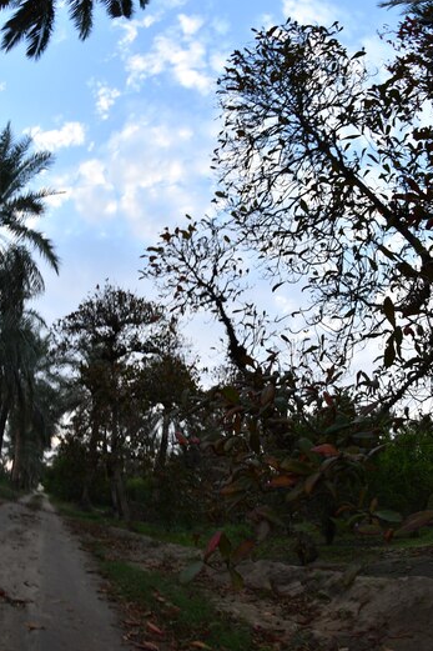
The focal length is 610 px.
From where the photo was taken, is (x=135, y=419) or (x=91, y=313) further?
(x=91, y=313)

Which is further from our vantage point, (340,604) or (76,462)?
(76,462)

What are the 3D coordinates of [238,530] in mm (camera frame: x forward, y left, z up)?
(17847, -659, -6025)

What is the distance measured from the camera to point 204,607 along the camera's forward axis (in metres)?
7.80

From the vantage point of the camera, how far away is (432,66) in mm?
5166

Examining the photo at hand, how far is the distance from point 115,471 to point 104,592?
14.2 metres

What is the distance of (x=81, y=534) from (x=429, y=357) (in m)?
17.1

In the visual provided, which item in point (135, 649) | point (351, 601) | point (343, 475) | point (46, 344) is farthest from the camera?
point (46, 344)

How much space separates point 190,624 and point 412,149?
5457 mm

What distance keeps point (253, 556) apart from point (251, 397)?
1.95 ft

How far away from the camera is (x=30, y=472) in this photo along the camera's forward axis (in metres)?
60.8

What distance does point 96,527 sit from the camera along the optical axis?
70.5 ft

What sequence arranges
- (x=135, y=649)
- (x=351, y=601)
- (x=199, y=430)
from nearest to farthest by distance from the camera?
(x=199, y=430)
(x=135, y=649)
(x=351, y=601)

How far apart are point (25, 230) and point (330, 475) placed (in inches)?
866

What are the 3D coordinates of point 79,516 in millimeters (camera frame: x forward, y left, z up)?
(27285, 6215, -8647)

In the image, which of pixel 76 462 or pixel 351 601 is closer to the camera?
pixel 351 601

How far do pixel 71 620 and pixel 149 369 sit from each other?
603 inches

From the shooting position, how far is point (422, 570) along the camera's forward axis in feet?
35.1

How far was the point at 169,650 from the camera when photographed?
581 cm

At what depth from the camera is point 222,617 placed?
7411 mm

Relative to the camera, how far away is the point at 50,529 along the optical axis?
58.1ft

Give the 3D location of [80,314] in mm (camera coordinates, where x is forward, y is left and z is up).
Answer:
(25815, 5775, 470)

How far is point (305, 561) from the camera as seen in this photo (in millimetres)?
2217
